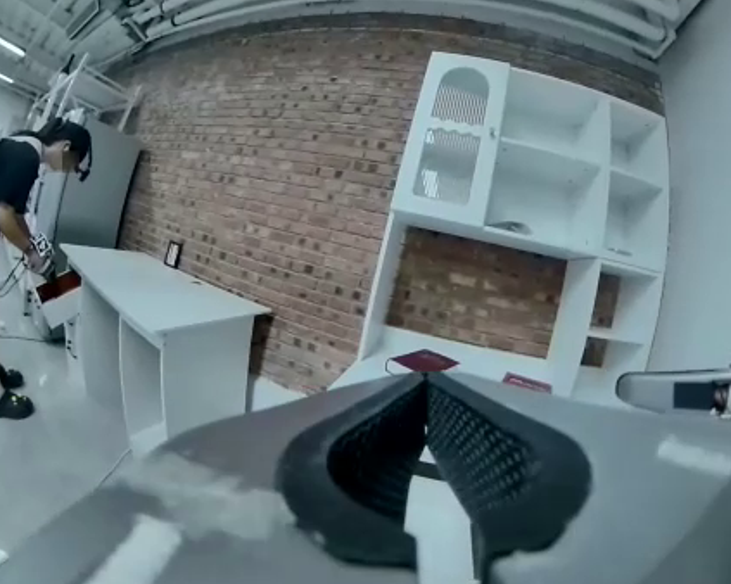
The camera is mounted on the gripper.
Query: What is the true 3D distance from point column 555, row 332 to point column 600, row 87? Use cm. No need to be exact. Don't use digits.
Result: One hundred thirty centimetres.
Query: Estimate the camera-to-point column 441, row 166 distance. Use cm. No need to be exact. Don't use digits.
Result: Seventy-four centimetres.
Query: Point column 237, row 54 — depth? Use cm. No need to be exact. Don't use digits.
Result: One hundred thirty centimetres.
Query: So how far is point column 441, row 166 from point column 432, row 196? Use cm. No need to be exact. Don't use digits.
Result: Ten centimetres.
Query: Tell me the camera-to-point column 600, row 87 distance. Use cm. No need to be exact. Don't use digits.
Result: Seventy-three centimetres.
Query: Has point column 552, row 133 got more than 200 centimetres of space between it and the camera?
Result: No.
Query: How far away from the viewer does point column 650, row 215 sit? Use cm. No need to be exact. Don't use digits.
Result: Fifty-nine centimetres.
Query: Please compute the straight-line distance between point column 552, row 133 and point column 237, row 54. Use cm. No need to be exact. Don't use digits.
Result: Two hundred four centimetres.
